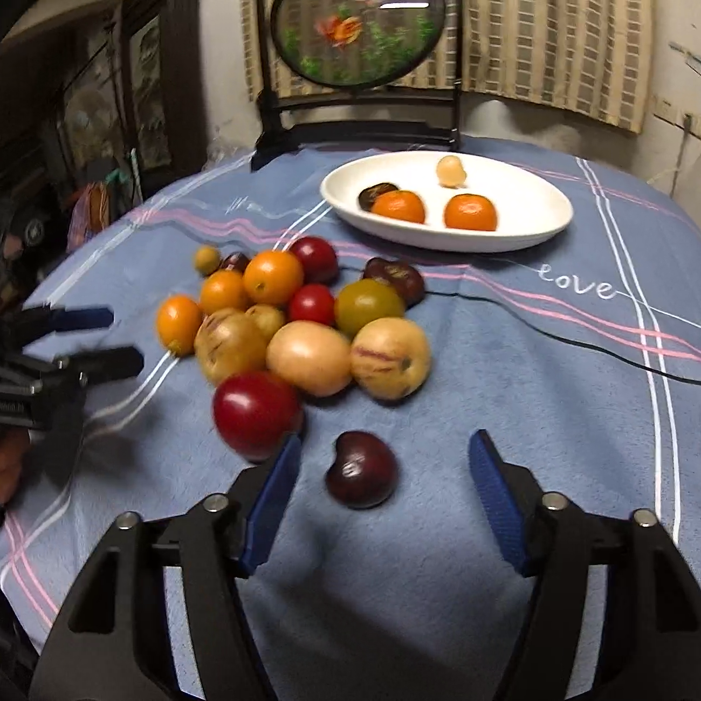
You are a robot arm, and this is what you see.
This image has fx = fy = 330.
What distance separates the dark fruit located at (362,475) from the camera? around 12.2 cm
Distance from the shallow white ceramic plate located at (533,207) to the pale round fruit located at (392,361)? around 27.4 cm
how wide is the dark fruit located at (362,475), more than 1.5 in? nope
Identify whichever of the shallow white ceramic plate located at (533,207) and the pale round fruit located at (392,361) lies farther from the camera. the shallow white ceramic plate
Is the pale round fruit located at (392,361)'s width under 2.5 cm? nope
